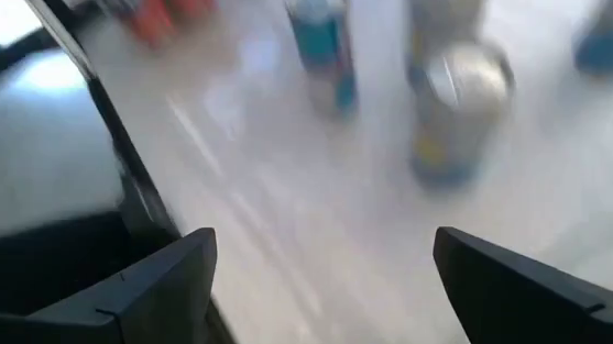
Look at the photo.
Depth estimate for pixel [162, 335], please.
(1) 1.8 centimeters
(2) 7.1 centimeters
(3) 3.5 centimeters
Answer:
2
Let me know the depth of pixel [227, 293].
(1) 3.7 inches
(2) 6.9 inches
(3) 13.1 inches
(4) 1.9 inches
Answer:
3
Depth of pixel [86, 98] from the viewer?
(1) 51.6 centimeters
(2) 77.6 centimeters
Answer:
1
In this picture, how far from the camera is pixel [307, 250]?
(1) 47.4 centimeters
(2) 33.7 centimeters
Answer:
2
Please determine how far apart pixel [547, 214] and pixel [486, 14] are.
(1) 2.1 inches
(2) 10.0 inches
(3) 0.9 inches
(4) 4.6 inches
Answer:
2
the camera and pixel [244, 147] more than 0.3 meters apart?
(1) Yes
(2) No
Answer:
1
